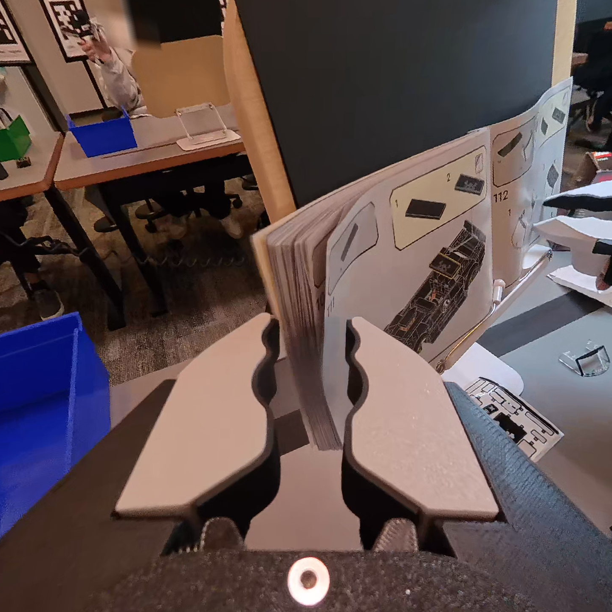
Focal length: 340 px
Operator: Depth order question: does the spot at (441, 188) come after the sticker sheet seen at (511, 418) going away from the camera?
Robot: No
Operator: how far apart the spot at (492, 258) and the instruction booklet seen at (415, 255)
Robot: ~11.1 cm
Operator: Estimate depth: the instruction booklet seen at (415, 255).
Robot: Close to 19.0 cm.
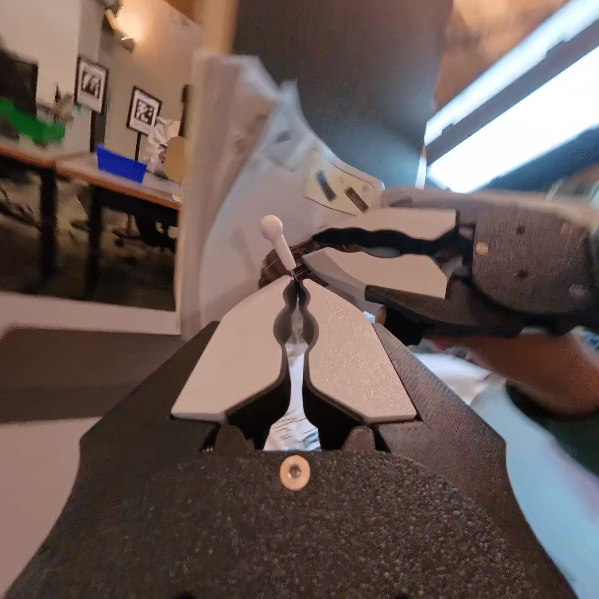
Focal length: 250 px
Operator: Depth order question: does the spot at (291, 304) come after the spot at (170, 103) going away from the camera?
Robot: No
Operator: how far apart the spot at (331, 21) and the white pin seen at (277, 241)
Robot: ~15.6 cm
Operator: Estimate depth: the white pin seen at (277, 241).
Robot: Close to 11.7 cm.
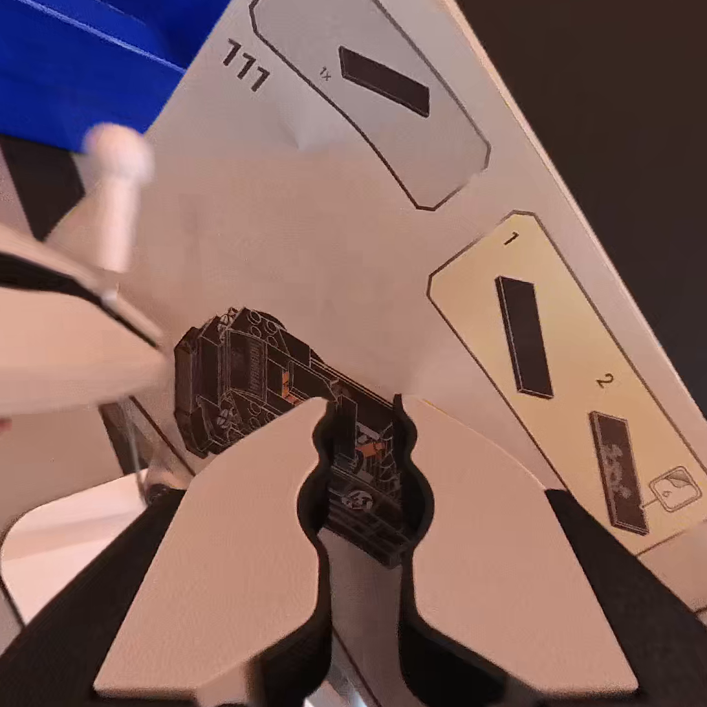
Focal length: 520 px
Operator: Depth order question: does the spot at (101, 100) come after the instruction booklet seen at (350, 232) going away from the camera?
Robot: Yes
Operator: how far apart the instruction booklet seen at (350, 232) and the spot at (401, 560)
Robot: ~8.6 cm
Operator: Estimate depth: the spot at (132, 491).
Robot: Close to 30.4 cm.
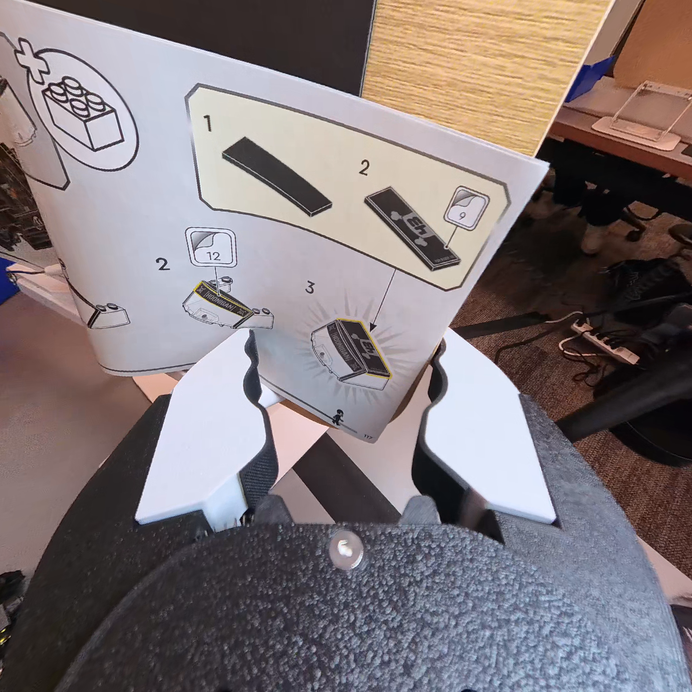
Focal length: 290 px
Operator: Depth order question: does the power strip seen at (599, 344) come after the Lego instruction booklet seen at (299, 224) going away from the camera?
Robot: Yes
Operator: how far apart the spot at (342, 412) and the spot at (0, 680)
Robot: ~10.9 cm
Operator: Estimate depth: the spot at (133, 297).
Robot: Close to 11.4 cm.
